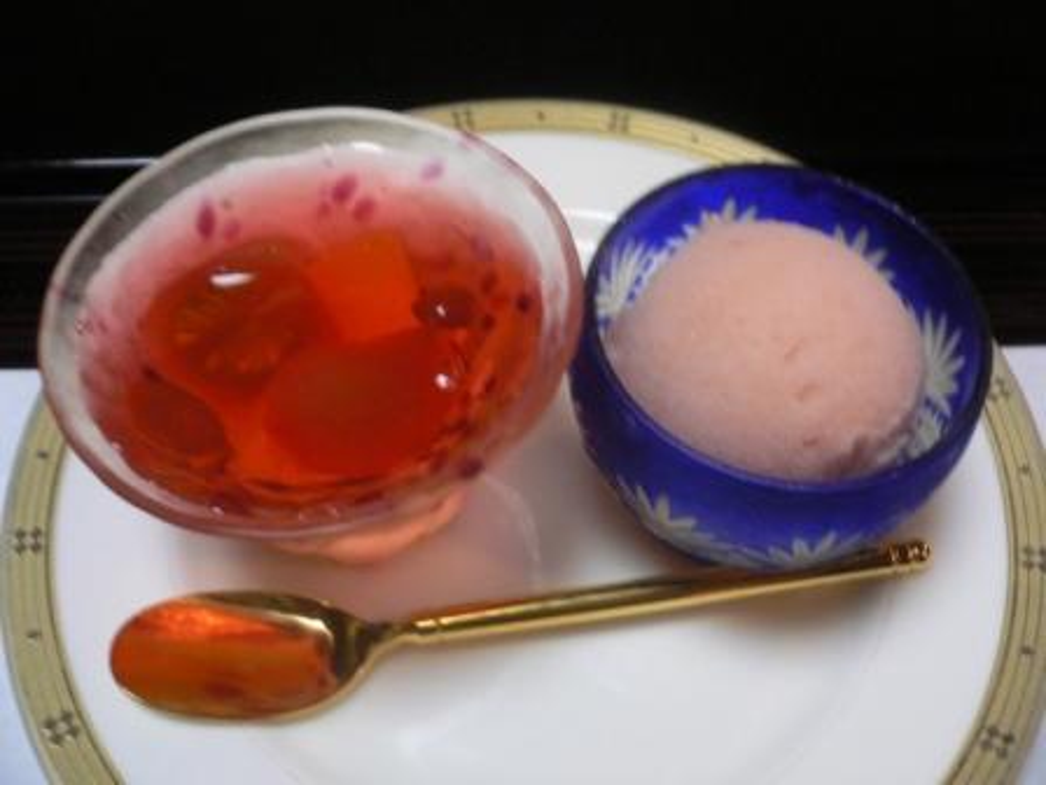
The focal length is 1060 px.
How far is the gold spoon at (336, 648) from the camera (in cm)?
20.7
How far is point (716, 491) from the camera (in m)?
0.20
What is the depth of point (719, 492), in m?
0.20
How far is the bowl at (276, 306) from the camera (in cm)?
21.2
